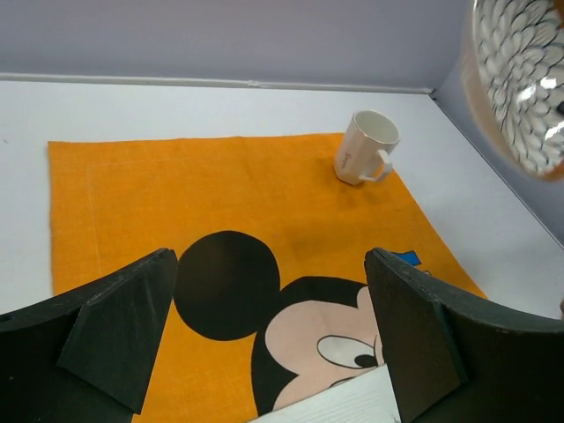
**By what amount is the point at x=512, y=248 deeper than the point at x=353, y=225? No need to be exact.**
By about 8 cm.

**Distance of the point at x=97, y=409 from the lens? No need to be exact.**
It's roughly 9 cm from the lens.

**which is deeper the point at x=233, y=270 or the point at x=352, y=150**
The point at x=352, y=150, by depth.

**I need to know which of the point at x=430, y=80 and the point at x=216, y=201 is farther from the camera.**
The point at x=430, y=80, by depth.

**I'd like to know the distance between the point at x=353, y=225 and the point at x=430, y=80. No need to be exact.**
It's about 61 cm.

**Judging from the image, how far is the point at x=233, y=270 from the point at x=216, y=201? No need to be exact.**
That's roughly 11 cm.

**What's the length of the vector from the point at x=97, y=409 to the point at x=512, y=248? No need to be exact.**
Approximately 72 cm.

